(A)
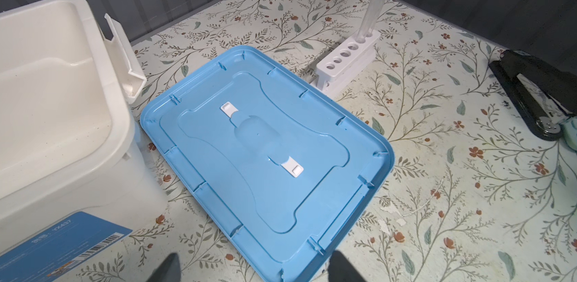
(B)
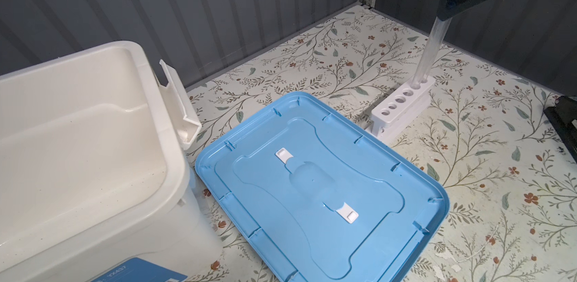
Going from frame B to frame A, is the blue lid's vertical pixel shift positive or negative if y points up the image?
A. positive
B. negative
A.
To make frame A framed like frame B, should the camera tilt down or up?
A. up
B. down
A.
